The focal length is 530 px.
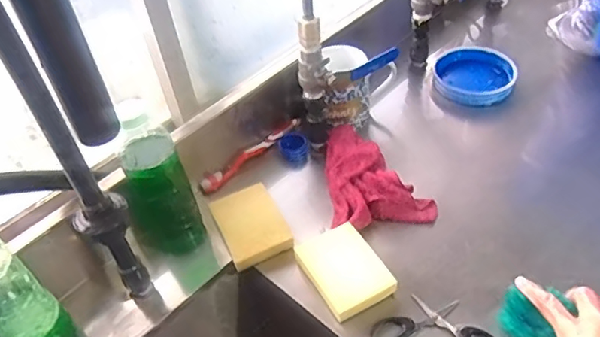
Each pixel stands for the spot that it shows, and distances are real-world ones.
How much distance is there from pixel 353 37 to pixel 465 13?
306 millimetres

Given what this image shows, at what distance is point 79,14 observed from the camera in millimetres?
639

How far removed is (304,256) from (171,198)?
16.4 cm

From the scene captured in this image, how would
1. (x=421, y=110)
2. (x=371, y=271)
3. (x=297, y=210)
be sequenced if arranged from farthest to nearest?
(x=421, y=110) → (x=297, y=210) → (x=371, y=271)

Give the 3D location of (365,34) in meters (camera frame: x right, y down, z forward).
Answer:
(0.103, -0.211, 0.839)

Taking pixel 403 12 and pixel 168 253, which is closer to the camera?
pixel 168 253

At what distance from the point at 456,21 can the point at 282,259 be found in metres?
0.650

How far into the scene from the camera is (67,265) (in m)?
0.616

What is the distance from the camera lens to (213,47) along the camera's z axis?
29.73 inches

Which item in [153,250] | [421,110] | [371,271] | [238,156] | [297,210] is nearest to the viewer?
[371,271]

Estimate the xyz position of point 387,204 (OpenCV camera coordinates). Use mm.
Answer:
(107, 45, 649)

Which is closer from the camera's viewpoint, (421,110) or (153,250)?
(153,250)

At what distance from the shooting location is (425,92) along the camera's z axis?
35.14 inches

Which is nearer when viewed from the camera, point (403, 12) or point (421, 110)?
point (403, 12)

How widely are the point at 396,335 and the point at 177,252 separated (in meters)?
0.290

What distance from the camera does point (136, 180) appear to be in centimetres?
56.8

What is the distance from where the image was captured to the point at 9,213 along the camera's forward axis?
69.6 cm

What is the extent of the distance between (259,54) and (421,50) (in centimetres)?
25.9

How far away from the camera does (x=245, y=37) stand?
785 millimetres

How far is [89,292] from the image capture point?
63.3 cm

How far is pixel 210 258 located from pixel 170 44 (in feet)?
0.928

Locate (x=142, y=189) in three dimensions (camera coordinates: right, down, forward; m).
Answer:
(-0.170, 0.022, 0.574)

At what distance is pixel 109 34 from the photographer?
67.6 cm
